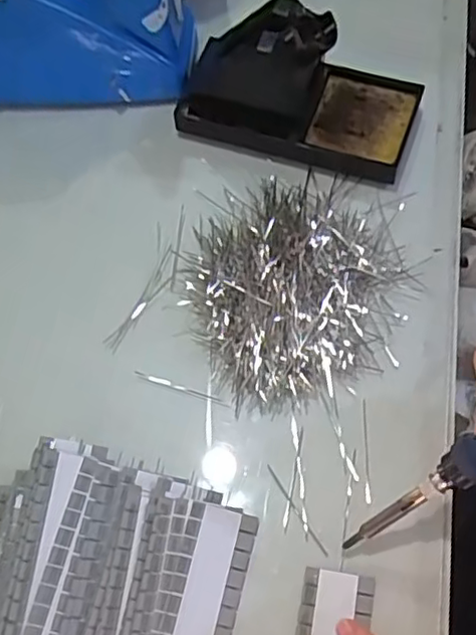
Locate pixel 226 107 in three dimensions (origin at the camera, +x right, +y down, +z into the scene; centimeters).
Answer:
(-0.8, -14.0, 47.4)

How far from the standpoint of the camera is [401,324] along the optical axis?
40.5 centimetres

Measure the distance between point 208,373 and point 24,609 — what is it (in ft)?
0.56

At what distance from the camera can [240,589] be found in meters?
0.33

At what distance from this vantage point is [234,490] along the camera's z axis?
0.35 m

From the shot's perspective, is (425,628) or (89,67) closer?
(425,628)

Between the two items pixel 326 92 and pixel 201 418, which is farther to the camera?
pixel 326 92

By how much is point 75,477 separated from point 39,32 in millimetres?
303

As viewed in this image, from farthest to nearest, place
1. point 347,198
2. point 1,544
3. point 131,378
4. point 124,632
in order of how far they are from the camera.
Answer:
1. point 347,198
2. point 131,378
3. point 1,544
4. point 124,632

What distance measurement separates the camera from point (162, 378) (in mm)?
396

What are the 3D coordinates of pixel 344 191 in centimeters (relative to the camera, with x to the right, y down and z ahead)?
(7.4, -8.3, 45.9)

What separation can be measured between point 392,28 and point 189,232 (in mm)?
253

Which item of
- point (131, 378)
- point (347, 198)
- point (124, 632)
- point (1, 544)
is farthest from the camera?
point (347, 198)

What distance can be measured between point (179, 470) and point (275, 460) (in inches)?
2.26

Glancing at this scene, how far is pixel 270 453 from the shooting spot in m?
0.37

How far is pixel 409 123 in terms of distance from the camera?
470 mm

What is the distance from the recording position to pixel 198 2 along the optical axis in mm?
551

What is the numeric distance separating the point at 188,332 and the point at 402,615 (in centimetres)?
21.4

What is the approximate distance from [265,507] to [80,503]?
0.10 metres

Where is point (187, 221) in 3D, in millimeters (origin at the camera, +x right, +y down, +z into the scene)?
(-34, -62, 451)

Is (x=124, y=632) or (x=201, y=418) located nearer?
(x=124, y=632)

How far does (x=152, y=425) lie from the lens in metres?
0.38

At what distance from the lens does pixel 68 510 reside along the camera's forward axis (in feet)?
1.11
